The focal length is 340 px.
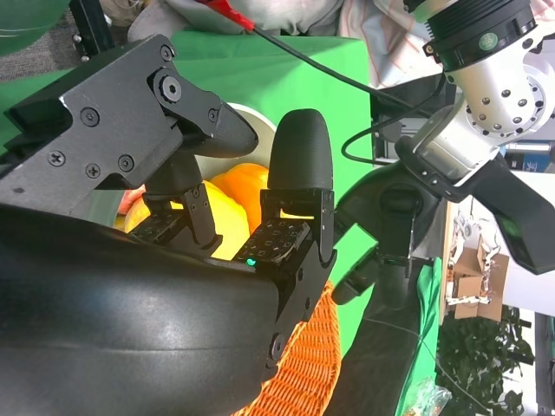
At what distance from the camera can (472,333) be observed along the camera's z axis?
12.396 ft

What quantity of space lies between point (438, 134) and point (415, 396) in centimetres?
96.0

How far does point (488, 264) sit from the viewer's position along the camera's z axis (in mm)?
2099

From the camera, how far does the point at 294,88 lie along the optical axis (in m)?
0.468

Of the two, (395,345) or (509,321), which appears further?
(509,321)

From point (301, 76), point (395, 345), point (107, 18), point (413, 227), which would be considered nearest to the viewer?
point (413, 227)

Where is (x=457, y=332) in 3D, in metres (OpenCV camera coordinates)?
(2.003, 1.430, 3.811)

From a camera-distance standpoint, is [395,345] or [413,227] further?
[395,345]

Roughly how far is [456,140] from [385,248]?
0.099 meters

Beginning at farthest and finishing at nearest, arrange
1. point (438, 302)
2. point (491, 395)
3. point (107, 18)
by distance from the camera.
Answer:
point (491, 395) > point (438, 302) > point (107, 18)

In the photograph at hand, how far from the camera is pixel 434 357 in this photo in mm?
1135

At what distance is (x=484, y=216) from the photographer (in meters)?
2.098

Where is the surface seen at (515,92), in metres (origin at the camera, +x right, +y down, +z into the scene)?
(0.155, -0.076, 0.221)

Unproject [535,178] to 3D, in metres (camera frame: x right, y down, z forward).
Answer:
(1.469, -0.163, 1.931)

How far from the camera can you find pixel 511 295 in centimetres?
229.3

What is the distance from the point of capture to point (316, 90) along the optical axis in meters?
0.523

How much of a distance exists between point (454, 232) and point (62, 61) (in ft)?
6.667

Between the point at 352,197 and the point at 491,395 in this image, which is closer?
the point at 352,197

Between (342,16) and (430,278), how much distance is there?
35.86 inches

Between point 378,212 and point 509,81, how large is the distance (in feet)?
0.449

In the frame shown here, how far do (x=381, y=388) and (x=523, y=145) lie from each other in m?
2.309

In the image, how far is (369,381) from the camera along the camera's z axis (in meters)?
0.952

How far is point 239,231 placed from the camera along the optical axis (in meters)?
0.262
